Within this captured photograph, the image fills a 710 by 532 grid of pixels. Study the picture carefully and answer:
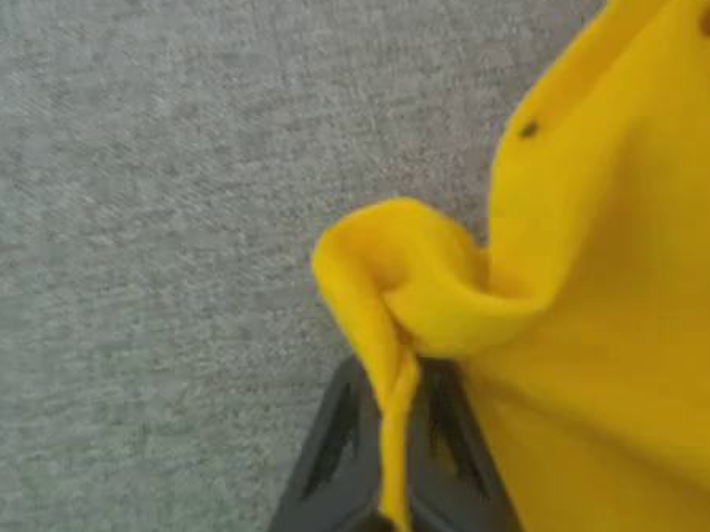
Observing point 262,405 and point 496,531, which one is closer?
point 496,531

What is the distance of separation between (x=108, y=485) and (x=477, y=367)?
0.159ft

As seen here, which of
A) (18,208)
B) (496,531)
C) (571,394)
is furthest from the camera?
(18,208)

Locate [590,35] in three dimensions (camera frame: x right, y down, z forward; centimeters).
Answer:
(3.5, -3.5, 11.6)

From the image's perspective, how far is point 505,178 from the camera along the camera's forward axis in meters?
0.105

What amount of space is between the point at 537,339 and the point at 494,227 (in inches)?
0.62

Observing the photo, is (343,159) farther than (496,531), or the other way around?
(343,159)

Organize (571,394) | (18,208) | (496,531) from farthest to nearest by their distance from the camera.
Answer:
1. (18,208)
2. (571,394)
3. (496,531)

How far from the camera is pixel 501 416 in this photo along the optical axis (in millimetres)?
100

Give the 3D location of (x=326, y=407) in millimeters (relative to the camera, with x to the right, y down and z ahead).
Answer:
(-3, 16, 90)

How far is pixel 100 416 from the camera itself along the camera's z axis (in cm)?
10.5

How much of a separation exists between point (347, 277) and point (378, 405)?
19 mm

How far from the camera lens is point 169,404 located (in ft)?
0.343

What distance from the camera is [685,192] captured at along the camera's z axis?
10.1 centimetres

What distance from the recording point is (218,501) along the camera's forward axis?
0.326 feet

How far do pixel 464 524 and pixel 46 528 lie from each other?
5.6 centimetres

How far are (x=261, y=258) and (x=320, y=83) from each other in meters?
0.030

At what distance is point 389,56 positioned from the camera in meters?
0.122

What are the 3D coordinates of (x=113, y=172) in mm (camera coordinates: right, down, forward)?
(-35, -14, 119)

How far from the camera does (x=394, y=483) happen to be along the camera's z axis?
0.256ft

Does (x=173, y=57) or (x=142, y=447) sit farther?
(x=173, y=57)

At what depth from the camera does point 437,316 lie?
0.096m

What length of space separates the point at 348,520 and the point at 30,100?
87 mm
